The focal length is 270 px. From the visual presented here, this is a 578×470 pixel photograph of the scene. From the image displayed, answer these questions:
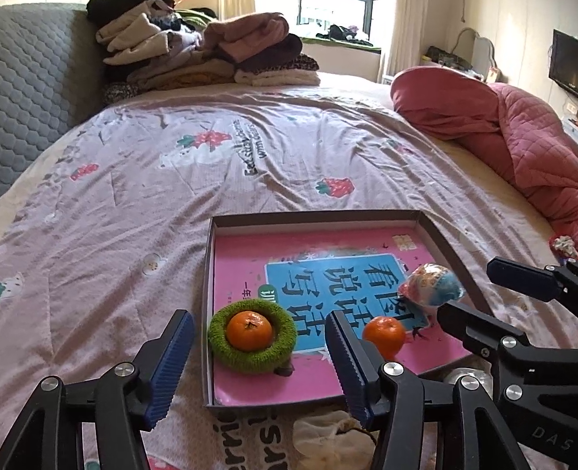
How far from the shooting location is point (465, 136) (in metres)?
0.725

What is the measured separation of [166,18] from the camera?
907 mm

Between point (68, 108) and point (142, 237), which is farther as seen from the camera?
point (68, 108)

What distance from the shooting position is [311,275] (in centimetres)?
30.8

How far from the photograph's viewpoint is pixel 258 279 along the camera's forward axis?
11.71 inches

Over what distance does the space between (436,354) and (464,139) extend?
79.1 cm

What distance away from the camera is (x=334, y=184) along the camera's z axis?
46.6 cm

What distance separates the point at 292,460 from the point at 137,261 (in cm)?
26.8

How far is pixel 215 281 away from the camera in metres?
0.288

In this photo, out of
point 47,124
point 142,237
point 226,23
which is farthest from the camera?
point 226,23

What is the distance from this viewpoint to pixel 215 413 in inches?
7.22

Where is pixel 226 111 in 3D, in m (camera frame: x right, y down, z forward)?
(-0.167, -0.343, 0.688)

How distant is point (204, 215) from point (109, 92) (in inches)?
41.46

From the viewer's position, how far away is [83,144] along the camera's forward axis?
51.9 centimetres

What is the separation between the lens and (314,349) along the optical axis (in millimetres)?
237

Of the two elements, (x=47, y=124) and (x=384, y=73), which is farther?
(x=384, y=73)

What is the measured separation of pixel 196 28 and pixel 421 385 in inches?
67.67

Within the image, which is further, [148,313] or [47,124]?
[47,124]

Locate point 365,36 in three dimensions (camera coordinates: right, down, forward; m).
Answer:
(0.995, -2.396, 2.572)

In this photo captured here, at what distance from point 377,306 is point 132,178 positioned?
43.8 cm

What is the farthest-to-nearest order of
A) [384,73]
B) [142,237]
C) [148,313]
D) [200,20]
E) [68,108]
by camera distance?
[384,73] → [200,20] → [68,108] → [142,237] → [148,313]

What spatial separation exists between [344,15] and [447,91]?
3.007 m

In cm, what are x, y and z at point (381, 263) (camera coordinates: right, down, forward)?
(11.7, 3.5, 33.1)
